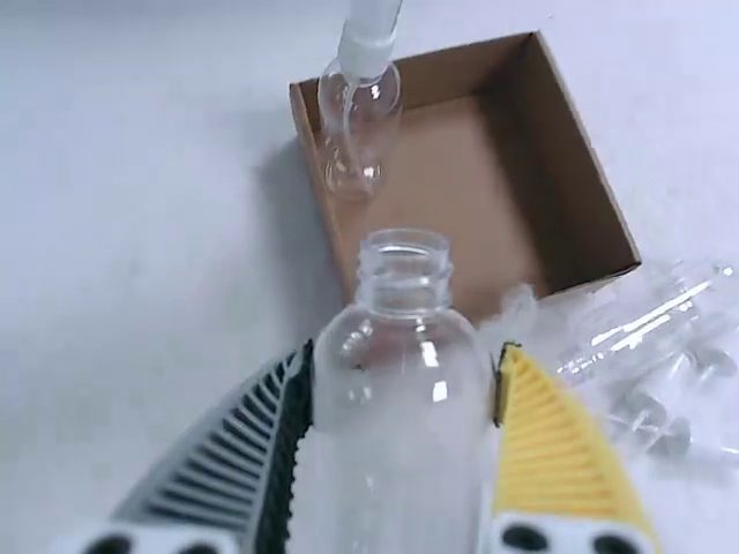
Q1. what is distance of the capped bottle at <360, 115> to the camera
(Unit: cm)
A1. 25.6 centimeters

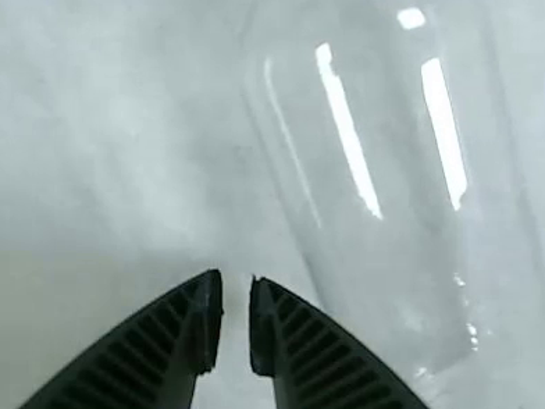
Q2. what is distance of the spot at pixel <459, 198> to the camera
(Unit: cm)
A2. 15.2 centimeters

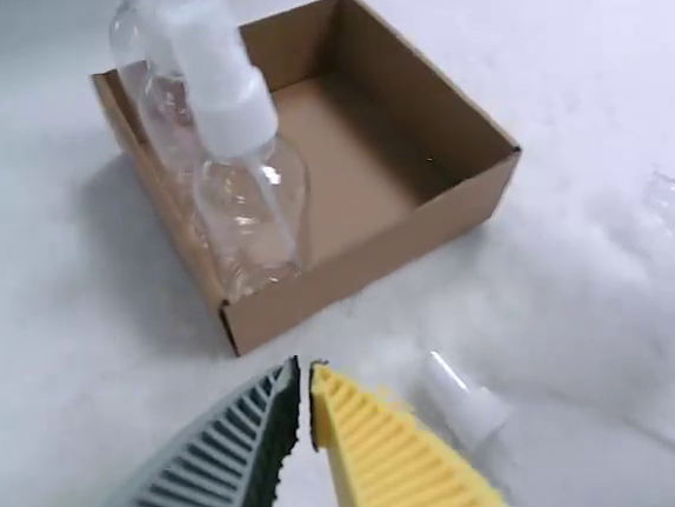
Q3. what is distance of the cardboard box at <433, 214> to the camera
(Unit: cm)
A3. 28.4 centimeters

